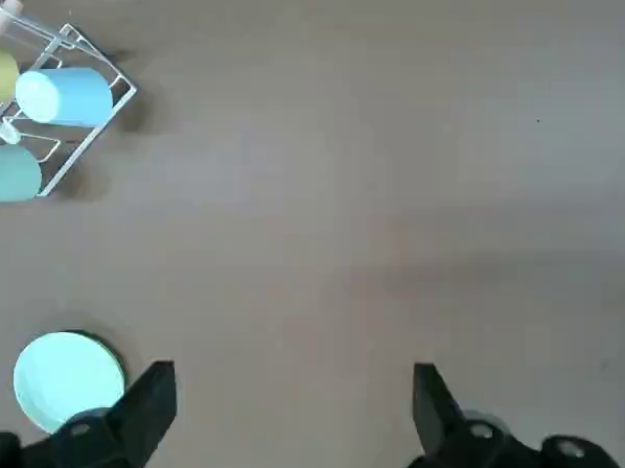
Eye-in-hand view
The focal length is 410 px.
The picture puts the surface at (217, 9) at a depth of 60.8 centimeters.
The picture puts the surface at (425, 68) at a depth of 59.6 centimeters.
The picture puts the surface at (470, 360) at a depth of 64.1 centimeters.
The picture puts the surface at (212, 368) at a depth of 67.4 centimeters.
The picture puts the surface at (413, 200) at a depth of 61.9 centimeters.
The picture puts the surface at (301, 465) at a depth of 68.4 centimeters.
